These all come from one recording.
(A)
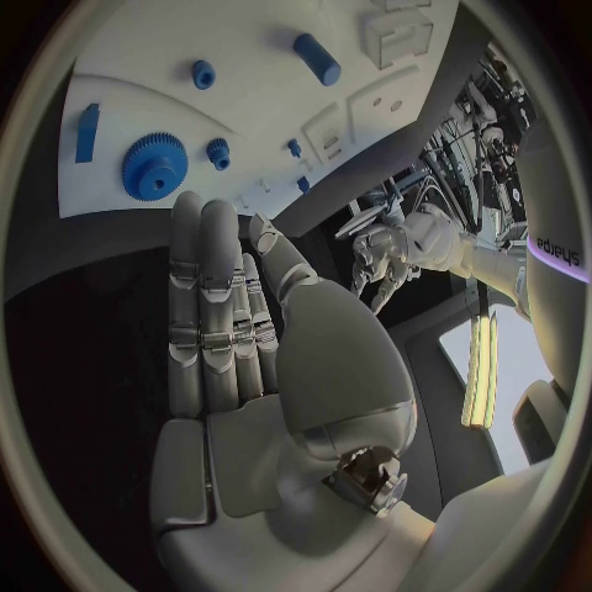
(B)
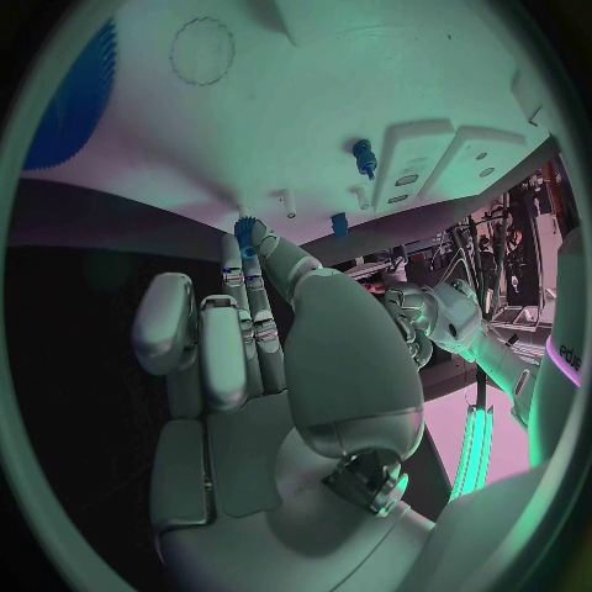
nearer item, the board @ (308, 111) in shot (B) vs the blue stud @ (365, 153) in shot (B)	the board
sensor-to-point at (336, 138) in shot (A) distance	20.3cm
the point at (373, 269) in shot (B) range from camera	139.6cm
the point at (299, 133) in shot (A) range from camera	17.7cm
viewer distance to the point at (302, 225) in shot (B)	20.7cm
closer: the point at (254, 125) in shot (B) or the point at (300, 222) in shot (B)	the point at (254, 125) in shot (B)
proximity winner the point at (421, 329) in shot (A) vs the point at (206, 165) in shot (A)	the point at (206, 165) in shot (A)
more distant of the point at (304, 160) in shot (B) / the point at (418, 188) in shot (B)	the point at (418, 188) in shot (B)
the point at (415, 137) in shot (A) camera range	28.7cm
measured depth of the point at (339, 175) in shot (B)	12.4cm
